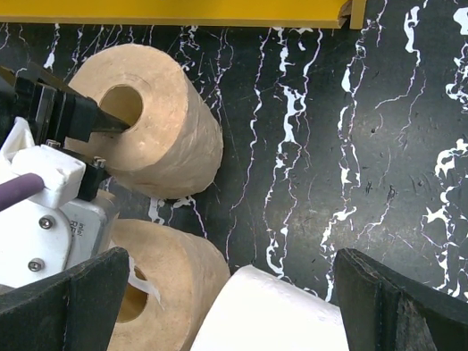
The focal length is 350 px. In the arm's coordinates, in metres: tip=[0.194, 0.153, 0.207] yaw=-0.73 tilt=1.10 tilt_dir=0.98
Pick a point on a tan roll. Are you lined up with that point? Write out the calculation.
Tan roll: at (166, 157)
Going straight down, the gripper lands at: (288, 273)
Error right in the image ≈ -0.077 m
Error up in the image ≈ 0.083 m
Image right, in the arm's axes = (cos(yaw), sin(yaw)) = (cos(-0.73), sin(-0.73)) = (0.745, -0.667)
Image up, in the arm's axes = (-sin(yaw), cos(yaw)) = (0.667, 0.745)
Move = error right × image right + error up × image up = -0.077 × (0.745, -0.667) + 0.083 × (0.667, 0.745) = (-0.002, 0.113) m
New position = tip + move = (0.194, 0.153) + (-0.002, 0.113) = (0.192, 0.266) m
Length of the move = √((-0.002)² + 0.113²) = 0.113 m
Lined up (within 0.02 m)? 0.113 ≥ 0.02, so no
